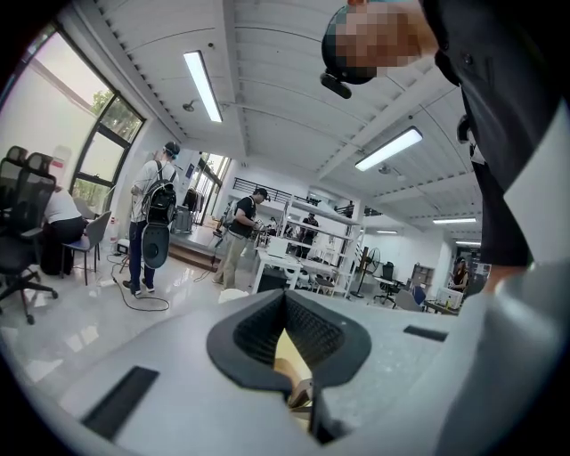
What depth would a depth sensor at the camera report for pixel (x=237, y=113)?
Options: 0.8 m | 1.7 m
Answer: 1.7 m
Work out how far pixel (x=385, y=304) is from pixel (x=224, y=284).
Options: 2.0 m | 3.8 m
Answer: 3.8 m
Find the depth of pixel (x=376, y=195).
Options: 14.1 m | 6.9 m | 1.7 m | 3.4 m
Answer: 3.4 m
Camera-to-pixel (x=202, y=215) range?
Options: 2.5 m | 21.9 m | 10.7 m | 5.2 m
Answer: 5.2 m
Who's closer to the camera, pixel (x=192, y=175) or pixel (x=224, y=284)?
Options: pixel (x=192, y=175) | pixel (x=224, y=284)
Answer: pixel (x=224, y=284)
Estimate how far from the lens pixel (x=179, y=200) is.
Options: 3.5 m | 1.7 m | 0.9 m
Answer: 3.5 m
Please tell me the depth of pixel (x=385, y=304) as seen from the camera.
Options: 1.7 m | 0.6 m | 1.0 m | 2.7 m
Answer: 2.7 m
